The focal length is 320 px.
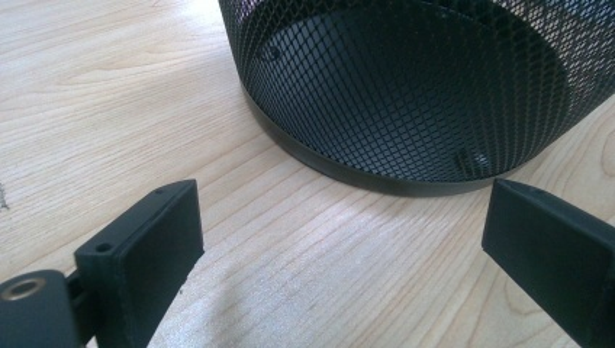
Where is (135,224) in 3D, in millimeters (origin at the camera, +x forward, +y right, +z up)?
(70, -39, -11)

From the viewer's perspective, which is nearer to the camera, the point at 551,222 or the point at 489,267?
the point at 551,222

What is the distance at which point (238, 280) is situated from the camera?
12.4cm

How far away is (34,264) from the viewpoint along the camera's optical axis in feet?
0.405

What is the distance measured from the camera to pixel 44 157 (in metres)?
0.152

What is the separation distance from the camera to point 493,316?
0.121 metres

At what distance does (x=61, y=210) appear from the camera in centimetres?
13.7

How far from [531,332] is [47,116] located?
0.247 meters

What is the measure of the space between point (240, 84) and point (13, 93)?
0.126 meters

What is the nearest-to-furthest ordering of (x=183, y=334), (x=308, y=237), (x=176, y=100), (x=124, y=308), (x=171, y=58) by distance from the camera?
(x=124, y=308)
(x=183, y=334)
(x=308, y=237)
(x=176, y=100)
(x=171, y=58)

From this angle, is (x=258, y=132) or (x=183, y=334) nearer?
(x=183, y=334)

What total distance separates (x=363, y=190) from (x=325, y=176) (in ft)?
0.063

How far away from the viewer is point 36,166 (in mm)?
149

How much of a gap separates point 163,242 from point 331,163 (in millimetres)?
88

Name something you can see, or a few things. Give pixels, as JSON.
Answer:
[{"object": "basket", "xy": [406, 87]}]

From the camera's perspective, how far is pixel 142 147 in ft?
0.519

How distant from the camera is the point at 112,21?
22.0cm

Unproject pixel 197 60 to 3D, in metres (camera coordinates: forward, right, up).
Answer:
(0.199, -0.070, 0.072)
